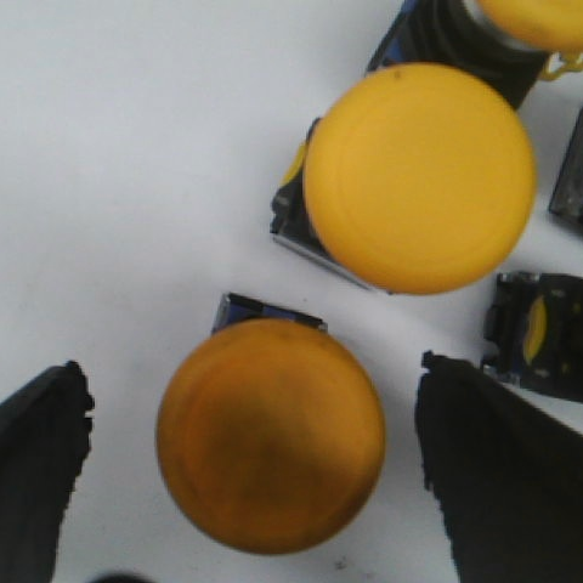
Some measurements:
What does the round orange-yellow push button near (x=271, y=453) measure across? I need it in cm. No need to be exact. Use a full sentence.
The physical width of the round orange-yellow push button near (x=271, y=453) comes out to 4 cm.

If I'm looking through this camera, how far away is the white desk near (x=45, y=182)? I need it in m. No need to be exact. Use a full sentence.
The white desk near (x=45, y=182) sits 0.17 m from the camera.

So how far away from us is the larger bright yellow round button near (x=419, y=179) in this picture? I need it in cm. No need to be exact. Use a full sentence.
The distance between the lens and the larger bright yellow round button near (x=419, y=179) is 10 cm.

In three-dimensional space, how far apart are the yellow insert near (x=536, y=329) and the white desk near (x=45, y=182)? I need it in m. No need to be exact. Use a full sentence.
The distance from the yellow insert near (x=536, y=329) to the white desk near (x=45, y=182) is 0.14 m.

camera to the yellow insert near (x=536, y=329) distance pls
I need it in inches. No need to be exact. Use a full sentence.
The yellow insert near (x=536, y=329) sits 5 in from the camera.

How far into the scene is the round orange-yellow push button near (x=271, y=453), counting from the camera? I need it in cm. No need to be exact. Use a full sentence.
The round orange-yellow push button near (x=271, y=453) lies at roughly 10 cm from the camera.

